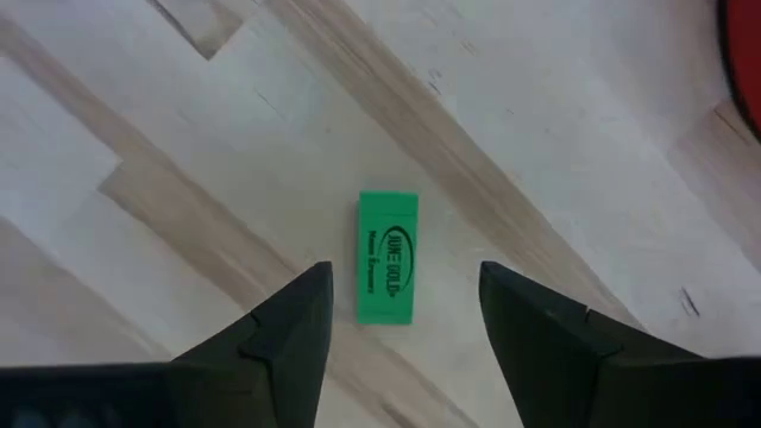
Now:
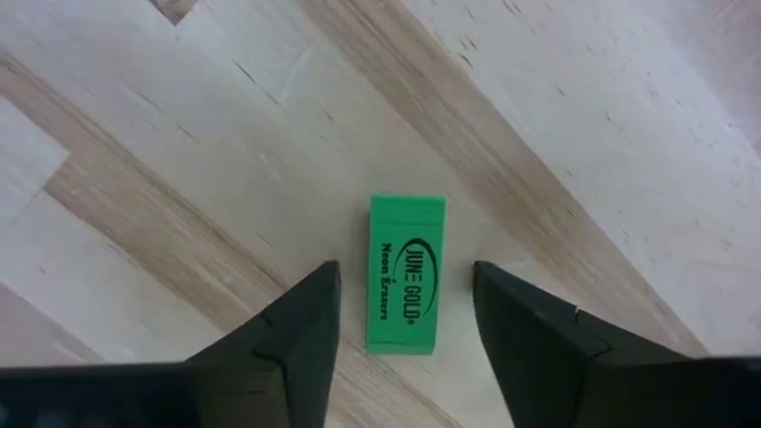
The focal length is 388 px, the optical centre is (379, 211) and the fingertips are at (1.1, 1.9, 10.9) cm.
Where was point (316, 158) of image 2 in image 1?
[317, 163]
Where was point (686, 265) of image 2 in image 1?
[618, 249]
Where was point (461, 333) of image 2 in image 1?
[436, 306]
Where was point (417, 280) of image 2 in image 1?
[397, 260]
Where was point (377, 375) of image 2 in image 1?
[367, 342]
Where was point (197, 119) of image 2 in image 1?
[224, 133]
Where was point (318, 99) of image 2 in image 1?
[318, 116]
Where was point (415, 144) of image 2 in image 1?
[395, 151]
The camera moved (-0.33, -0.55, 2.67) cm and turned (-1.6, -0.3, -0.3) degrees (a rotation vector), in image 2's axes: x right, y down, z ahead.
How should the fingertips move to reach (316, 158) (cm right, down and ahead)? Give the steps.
In image 1: (317, 163)
Lens distortion: small
Without the rotation = (317, 163) rotated by (1.6, 0.3, 0.3) degrees = (319, 152)
Disparity in y = 152 − 158 = -6 px, too small to triangulate
Estimated depth ≈ 10.3 cm
Right of the camera = (x − centre x) × depth / focal length = (316 − 379) × 10.3 / 388 = -1.7 cm
Down from the camera = (y − centre y) × depth / focal length = (158 − 211) × 10.3 / 388 = -1.4 cm
Offset = (right, down, depth) − fingertips = (-1.7, -1.4, 10.3) − (1.1, 1.9, 10.9) = (-2.8, -3.3, -0.6) cm
If I closed now, would that point be between the fingertips? no
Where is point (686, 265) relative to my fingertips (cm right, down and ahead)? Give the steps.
In image 1: (618, 249)
Lens distortion: small
Without the rotation = (618, 249) rotated by (1.6, 0.3, 0.3) degrees = (620, 239)
Disparity in x = 620 − 686 = -66 px
Pixels from centre = 620 − 379 = 241 px
Depth = (focal length × move right − pixels from centre × move ahead) / disparity = (388 × (-0.33) − 241 × 2.67) / (-66) = (-128.04 − 643.47) / (-66) = -771.51 / (-66) = 11.7 cm
Right of the camera ≈ 9.4 cm
Down from the camera ≈ 1.7 cm
Offset = (right, down, depth) − fingertips = (9.4, 1.7, 11.7) − (1.1, 1.9, 10.9) = (8.3, -0.2, 0.8) cm
If I closed now, would that point be between the fingertips? no
